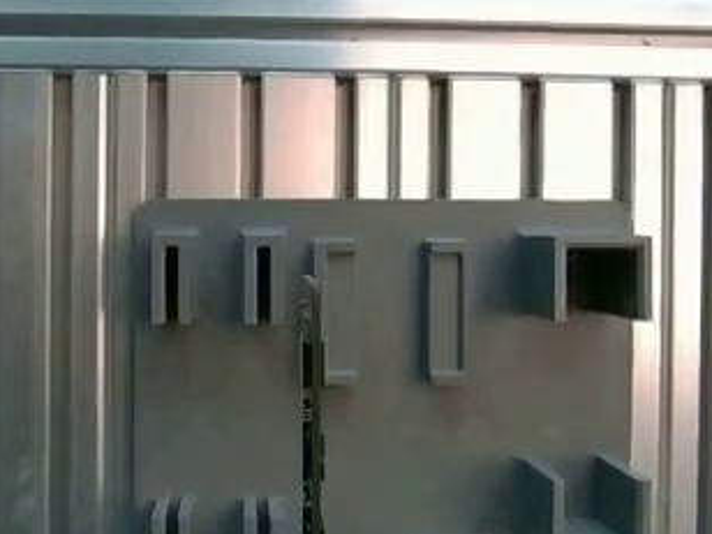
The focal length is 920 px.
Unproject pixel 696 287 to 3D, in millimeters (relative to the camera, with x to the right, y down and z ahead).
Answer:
(144, 8, 410)

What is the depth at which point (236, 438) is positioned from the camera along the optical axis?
0.38m

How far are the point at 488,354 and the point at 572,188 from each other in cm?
7.9

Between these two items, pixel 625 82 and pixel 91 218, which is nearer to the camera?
pixel 91 218

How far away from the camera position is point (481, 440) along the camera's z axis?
15.49 inches

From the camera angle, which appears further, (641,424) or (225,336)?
(641,424)

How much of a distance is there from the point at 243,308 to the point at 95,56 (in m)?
0.12

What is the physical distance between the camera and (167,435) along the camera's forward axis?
0.38m

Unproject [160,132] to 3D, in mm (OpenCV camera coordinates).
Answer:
(-82, -56, 378)

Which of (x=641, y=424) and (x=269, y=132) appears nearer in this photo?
(x=269, y=132)

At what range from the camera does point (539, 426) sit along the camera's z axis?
39.6 cm

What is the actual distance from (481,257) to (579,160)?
6.0 centimetres

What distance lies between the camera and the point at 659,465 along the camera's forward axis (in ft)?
1.35

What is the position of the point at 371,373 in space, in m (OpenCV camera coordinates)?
(0.005, 0.044, 0.385)

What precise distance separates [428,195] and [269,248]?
0.243ft

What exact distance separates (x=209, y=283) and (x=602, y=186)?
17.2 centimetres

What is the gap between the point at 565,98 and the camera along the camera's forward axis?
1.308ft

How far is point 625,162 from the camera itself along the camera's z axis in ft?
1.34

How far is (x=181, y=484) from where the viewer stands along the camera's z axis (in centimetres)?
37.7

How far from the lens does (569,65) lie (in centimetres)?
39.8

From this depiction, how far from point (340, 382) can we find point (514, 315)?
79 mm
